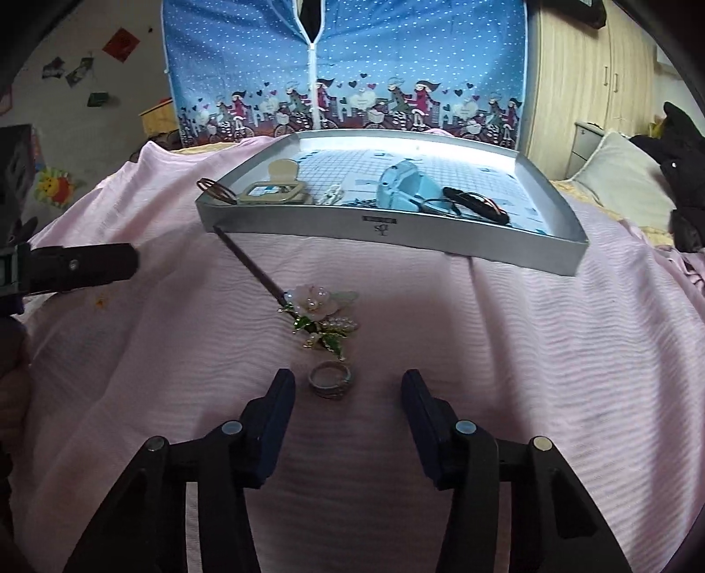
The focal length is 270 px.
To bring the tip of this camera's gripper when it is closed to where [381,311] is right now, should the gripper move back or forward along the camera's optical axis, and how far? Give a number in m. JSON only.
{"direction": "forward", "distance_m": 0.025}

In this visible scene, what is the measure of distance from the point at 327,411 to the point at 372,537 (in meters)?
0.059

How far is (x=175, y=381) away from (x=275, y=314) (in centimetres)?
7.0

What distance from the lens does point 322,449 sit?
10.0 centimetres

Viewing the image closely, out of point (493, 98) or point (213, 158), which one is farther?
point (493, 98)

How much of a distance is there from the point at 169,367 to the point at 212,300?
56 mm

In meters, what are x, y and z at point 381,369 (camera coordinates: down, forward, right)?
(0.030, 0.128, 0.016)

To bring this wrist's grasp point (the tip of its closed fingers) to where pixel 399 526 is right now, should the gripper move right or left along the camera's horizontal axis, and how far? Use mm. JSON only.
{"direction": "right", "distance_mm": 18}

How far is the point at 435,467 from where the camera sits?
0.215ft

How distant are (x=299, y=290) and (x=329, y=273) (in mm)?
29

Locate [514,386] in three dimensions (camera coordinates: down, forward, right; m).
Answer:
(0.037, 0.107, 0.079)

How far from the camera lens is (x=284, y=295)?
6.14 inches

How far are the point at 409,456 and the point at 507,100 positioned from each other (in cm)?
112.0

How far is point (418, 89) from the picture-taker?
67.6cm

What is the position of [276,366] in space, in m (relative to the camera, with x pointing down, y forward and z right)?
(0.029, 0.129, -0.035)

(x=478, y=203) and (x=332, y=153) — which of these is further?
(x=332, y=153)

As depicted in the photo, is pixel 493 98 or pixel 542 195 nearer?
pixel 542 195

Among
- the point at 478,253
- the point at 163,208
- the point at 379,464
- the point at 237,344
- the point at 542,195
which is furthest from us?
the point at 163,208

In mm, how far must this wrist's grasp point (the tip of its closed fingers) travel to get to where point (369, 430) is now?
29

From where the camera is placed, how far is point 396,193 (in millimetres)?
191

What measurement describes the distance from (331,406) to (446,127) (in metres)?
1.008

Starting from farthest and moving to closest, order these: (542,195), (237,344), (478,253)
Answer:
(542,195), (478,253), (237,344)

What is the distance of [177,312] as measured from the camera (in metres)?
0.157

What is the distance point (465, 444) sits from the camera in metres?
0.067

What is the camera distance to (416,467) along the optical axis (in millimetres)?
92

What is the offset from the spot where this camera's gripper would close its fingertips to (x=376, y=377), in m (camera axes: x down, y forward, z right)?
(-0.003, -0.004, 0.013)

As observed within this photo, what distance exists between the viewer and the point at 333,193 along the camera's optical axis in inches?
9.99
